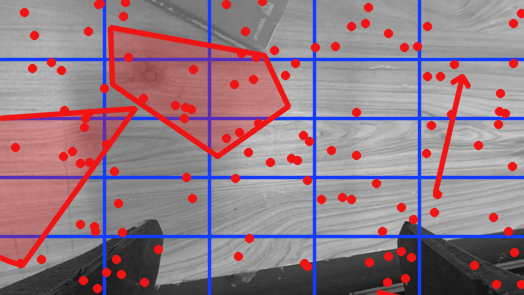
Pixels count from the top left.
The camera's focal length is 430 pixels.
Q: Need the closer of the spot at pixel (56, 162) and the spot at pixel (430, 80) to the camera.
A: spot at pixel (56, 162)
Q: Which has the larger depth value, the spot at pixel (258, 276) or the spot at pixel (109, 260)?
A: spot at pixel (258, 276)
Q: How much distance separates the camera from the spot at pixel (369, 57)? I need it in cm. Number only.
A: 24.7
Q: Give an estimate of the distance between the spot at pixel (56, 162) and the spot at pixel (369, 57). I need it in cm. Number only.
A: 17.7
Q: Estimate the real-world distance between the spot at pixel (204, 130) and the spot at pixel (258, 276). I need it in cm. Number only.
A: 10.3
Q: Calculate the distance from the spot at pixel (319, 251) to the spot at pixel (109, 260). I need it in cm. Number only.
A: 17.6
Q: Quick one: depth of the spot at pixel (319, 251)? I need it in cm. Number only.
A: 26.0
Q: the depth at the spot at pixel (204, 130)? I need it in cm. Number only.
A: 22.7
